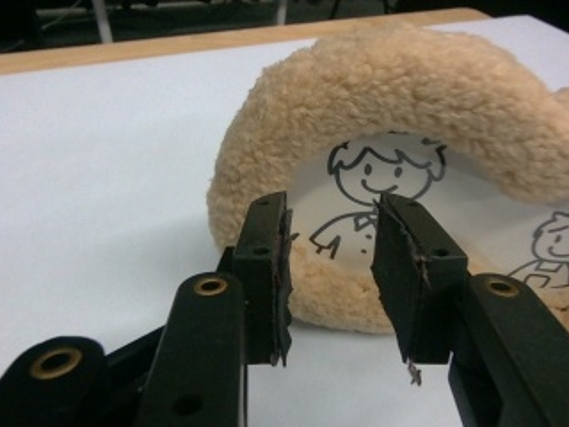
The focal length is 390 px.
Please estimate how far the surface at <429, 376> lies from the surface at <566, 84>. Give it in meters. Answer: The segment joining the surface at <429, 376> and the surface at <566, 84> has a length of 0.41 m.
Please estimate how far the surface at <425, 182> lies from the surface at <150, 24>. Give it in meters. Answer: The segment joining the surface at <425, 182> and the surface at <150, 24> has a length of 1.94 m.
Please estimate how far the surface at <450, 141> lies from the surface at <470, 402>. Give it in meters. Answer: The segment joining the surface at <450, 141> and the surface at <470, 402> has a length of 0.08 m.
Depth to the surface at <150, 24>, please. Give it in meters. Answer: The camera sees the surface at <150, 24> at a depth of 1.76 m.
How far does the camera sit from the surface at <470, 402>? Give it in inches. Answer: From the lens, the surface at <470, 402> is about 3 in away.
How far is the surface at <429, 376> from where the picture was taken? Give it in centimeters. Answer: The depth of the surface at <429, 376> is 17 cm.
